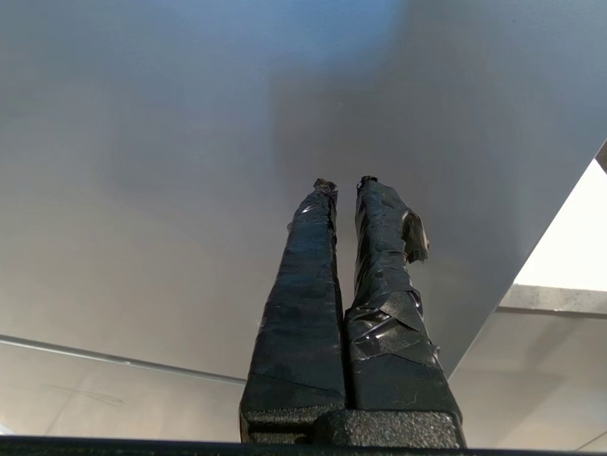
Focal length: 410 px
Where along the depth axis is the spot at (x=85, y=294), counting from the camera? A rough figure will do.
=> About 29 cm.
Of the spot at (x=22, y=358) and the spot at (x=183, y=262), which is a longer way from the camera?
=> The spot at (x=22, y=358).
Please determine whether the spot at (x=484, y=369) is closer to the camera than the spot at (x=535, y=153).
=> No.
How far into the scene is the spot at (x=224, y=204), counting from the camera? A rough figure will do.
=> About 21 cm.
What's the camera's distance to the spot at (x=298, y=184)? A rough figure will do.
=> About 19 cm.
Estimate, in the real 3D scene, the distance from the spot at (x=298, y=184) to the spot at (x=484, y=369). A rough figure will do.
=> About 46 cm.
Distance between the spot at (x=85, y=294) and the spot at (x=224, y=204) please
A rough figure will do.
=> About 15 cm.
